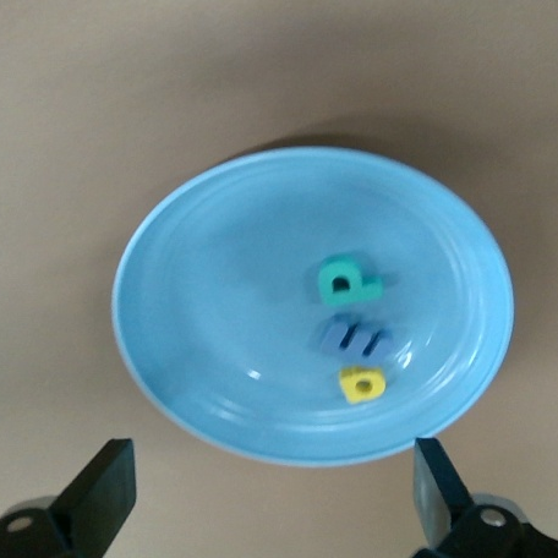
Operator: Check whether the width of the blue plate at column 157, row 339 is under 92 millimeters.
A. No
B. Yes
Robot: A
